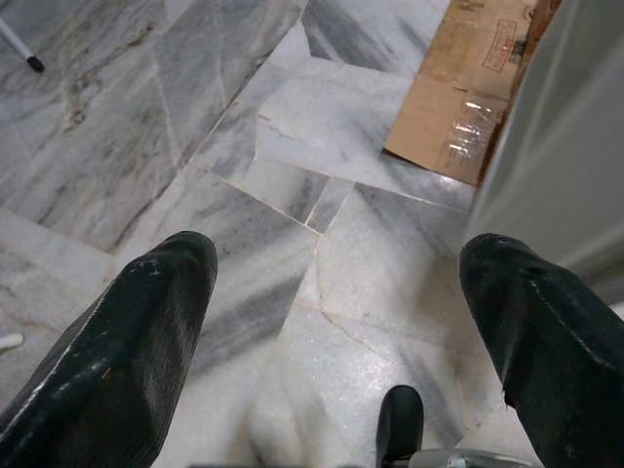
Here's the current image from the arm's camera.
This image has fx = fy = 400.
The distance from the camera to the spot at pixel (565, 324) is 6.3 centimeters.
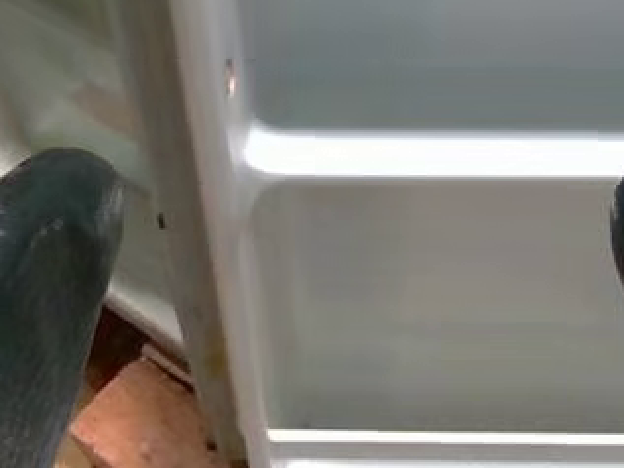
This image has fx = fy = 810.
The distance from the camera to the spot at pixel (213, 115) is 28.6 centimeters.
